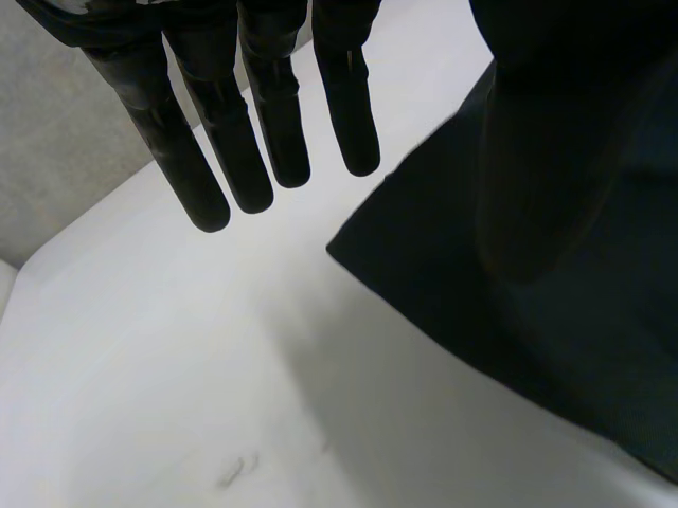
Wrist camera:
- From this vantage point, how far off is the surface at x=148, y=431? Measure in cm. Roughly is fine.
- The camera is 28 centimeters from the surface at x=148, y=431.
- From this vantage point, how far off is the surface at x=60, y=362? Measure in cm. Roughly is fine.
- The camera is 39 centimeters from the surface at x=60, y=362.
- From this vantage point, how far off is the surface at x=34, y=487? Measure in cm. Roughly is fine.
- The camera is 30 centimeters from the surface at x=34, y=487.
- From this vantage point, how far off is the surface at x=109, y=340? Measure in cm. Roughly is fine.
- The camera is 38 centimeters from the surface at x=109, y=340.
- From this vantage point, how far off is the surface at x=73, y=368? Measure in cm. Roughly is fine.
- The camera is 37 centimeters from the surface at x=73, y=368.
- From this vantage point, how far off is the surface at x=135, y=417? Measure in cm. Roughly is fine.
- The camera is 29 centimeters from the surface at x=135, y=417.
